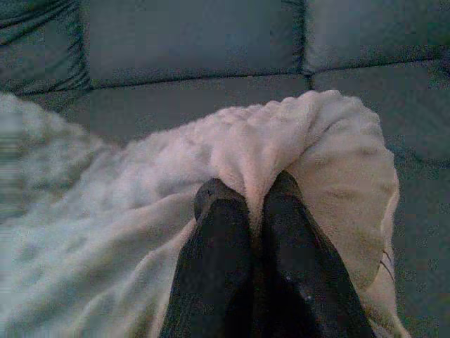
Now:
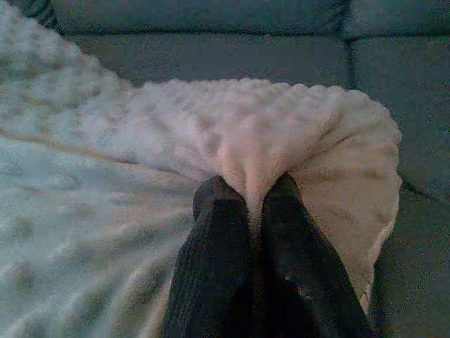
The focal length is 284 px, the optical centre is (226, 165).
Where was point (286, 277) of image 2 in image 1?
on the gripper
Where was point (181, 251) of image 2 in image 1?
on the gripper
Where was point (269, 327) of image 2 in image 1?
on the gripper
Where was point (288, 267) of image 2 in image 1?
on the gripper
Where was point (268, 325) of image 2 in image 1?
on the gripper
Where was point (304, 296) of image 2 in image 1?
on the gripper
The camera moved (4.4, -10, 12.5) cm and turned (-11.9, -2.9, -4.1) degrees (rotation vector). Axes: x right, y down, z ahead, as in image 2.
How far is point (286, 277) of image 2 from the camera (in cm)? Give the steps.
Same point in image 1: it moves with the camera, so can't triangulate
Depth by eye ≈ 5.9 cm
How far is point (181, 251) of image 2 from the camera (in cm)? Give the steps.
Same point in image 1: it moves with the camera, so can't triangulate
Depth by eye ≈ 6.8 cm
